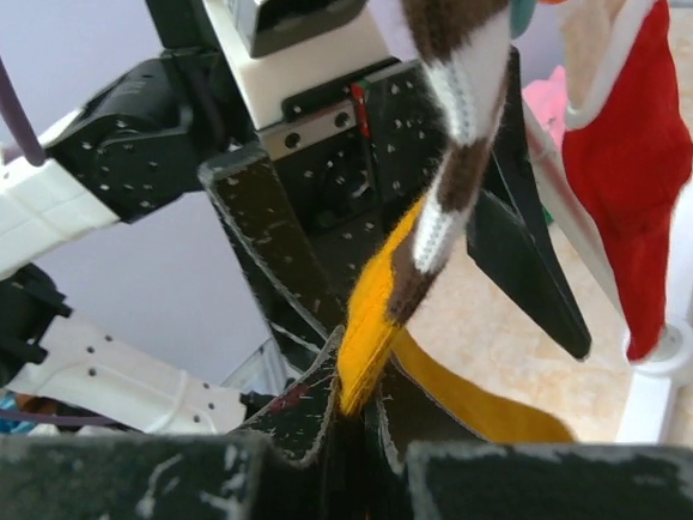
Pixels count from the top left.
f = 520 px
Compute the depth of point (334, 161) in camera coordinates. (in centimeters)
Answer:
It's roughly 19.9 cm from the lens.
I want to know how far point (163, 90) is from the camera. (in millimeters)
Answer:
Roughly 267 mm from the viewpoint.
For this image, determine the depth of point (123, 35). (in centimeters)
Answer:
62.6 cm from the camera.
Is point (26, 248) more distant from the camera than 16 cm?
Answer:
yep
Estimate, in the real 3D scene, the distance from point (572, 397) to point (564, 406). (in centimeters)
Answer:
approx 1.2 cm
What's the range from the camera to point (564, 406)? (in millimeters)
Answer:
Estimated at 458 mm.
